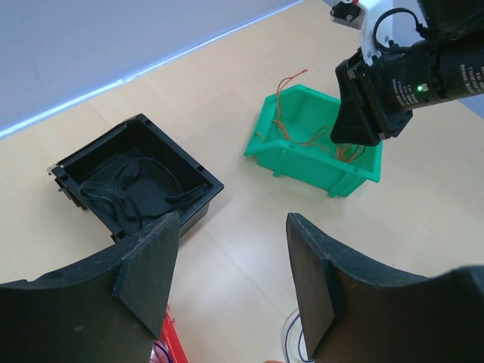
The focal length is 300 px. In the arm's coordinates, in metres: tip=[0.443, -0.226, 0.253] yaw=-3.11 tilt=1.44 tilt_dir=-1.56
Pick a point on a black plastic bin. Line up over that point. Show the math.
Black plastic bin: at (131, 169)
Spot straight below the gripper: (207, 301)
Gap right in the picture: about -0.113 m
Gap up in the picture: about 0.167 m
Picture right, in the arm's axes = (cos(yaw), sin(yaw)) = (cos(-3.11), sin(-3.11)) = (-1.000, -0.032)
Picture up, in the arm's axes = (-sin(yaw), cos(yaw)) = (0.032, -1.000)
Move = gap right * picture right + gap up * picture up = -0.113 * (-1.000, -0.032) + 0.167 * (0.032, -1.000) = (0.118, -0.163) m
New position = tip + move = (0.443, -0.226) + (0.118, -0.163) = (0.561, -0.389) m
Distance to move = sqrt(0.118^2 + (-0.163)^2) = 0.201 m
Lined up before moving (within 0.02 m)? 0.201 >= 0.02, so no
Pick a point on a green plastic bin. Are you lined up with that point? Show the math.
Green plastic bin: at (310, 110)
Spot straight below the gripper: (207, 301)
Gap right in the picture: about 0.140 m
Gap up in the picture: about 0.274 m
Picture right, in the arm's axes = (cos(yaw), sin(yaw)) = (cos(-3.11), sin(-3.11)) = (-1.000, -0.032)
Picture up, in the arm's axes = (-sin(yaw), cos(yaw)) = (0.032, -1.000)
Move = gap right * picture right + gap up * picture up = 0.140 * (-1.000, -0.032) + 0.274 * (0.032, -1.000) = (-0.131, -0.278) m
New position = tip + move = (0.443, -0.226) + (-0.131, -0.278) = (0.312, -0.504) m
Distance to move = sqrt((-0.131)^2 + (-0.278)^2) = 0.307 m
Lined up (within 0.02 m)? 0.307 >= 0.02, so no
